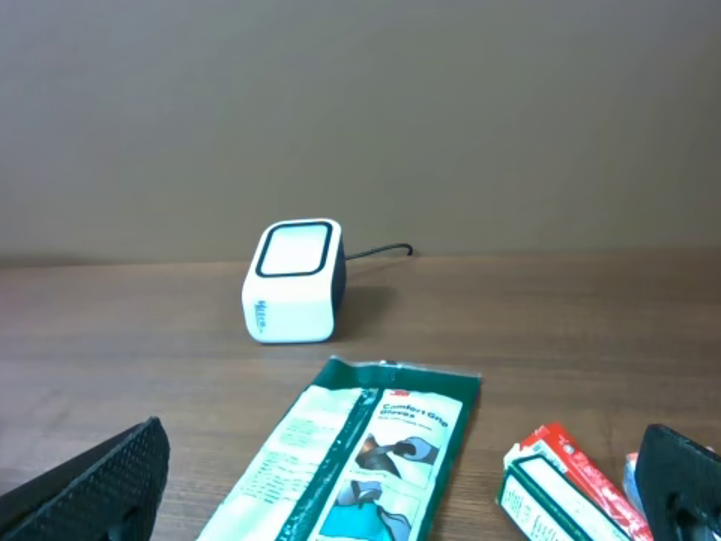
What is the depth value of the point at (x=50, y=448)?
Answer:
I'd say 40.1 cm.
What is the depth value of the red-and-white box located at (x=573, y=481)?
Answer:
I'd say 26.7 cm.
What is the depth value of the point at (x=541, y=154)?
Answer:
I'd say 55.2 cm.
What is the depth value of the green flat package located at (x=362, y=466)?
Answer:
I'd say 30.9 cm.
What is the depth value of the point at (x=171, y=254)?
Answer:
I'd say 74.0 cm.
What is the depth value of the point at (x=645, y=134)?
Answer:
I'd say 51.5 cm.
